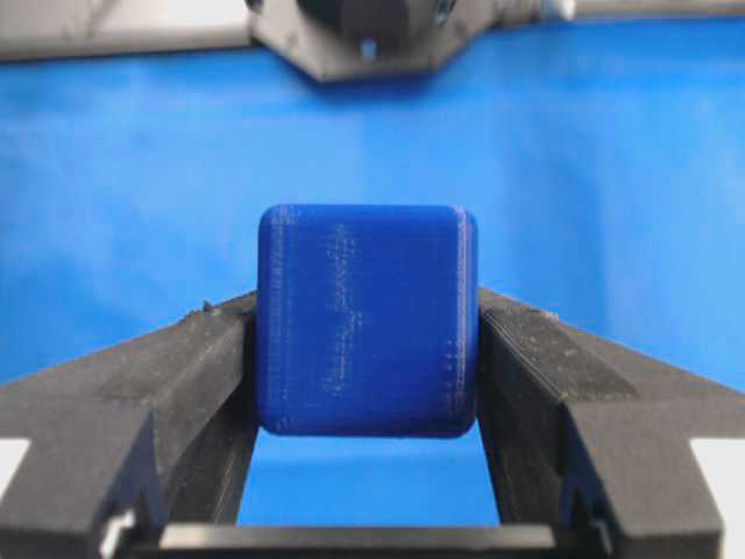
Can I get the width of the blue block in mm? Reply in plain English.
Approximately 39 mm.
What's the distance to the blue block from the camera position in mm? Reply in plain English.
I'd say 130 mm.
